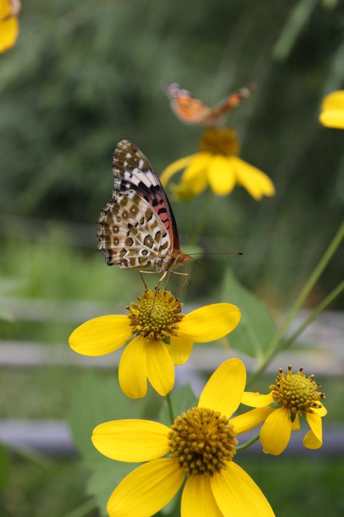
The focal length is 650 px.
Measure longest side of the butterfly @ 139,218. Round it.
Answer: ~0.04 meters
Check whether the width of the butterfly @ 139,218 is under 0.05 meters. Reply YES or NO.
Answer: YES
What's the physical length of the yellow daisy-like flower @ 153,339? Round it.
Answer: ~0.04 meters
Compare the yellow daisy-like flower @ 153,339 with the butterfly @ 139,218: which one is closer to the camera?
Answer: the yellow daisy-like flower
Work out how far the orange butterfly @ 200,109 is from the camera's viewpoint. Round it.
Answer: ~0.29 meters
